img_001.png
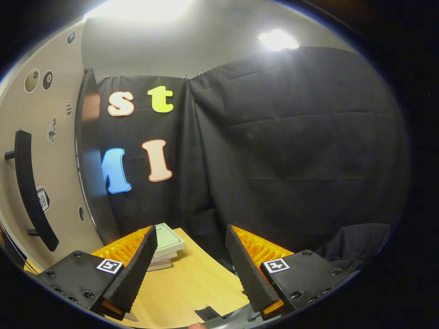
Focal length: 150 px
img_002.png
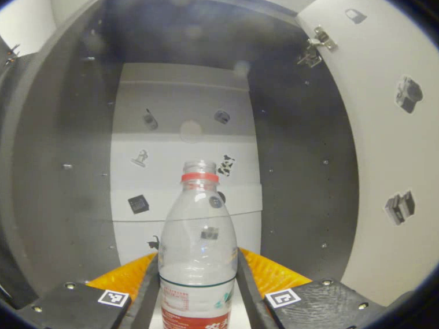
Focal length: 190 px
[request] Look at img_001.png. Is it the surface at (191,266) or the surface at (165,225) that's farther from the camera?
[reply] the surface at (165,225)
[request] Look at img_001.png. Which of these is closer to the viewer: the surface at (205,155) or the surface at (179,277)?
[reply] the surface at (179,277)
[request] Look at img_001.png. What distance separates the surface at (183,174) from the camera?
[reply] approx. 37.7 inches
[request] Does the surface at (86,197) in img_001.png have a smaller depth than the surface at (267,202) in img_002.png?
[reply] yep
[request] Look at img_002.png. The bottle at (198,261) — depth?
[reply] approx. 3.7 inches
